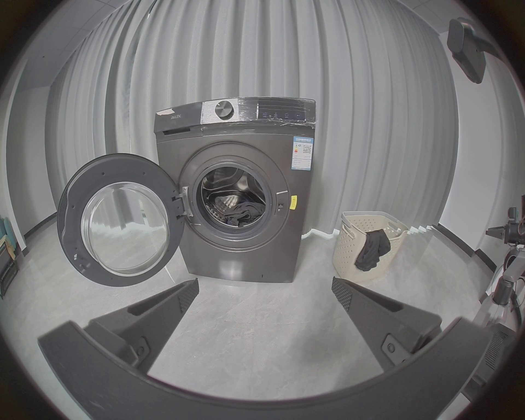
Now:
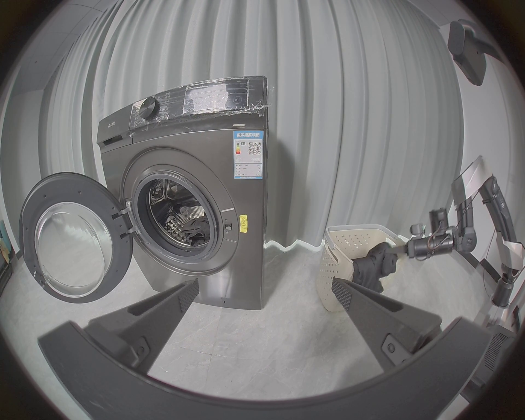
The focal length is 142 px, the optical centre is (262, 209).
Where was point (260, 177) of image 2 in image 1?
[309, 169]
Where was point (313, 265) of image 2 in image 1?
[328, 248]
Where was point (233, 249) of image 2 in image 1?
[281, 224]
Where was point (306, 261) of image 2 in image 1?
[322, 245]
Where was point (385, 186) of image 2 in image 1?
[387, 182]
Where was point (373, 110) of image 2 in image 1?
[377, 117]
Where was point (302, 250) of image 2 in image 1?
[317, 237]
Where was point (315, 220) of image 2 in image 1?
[328, 210]
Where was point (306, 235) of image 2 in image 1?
[320, 224]
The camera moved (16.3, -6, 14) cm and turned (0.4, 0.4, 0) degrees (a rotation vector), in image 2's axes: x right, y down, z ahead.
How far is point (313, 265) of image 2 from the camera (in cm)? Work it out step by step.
Match in image 1: (328, 248)
Lens distortion: small
Corrected for the turn = (328, 248) rotated by (-0.4, -0.4, 0) degrees = (327, 249)
Disparity in y = 249 - 265 = -16 px
Pixels from centre = 249 - 209 = 40 px
Depth = (focal length · move down - pixels from centre · move ahead) / disparity = (142 · (-6) - 40 · 14) / (-16) = (-852 - 560) / (-16) = -1412 / (-16) = 88.2 cm
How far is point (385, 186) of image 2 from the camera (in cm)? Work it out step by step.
Match in image 1: (387, 182)
Lens distortion: too large to triangulate
Depth ≈ 87.6 cm
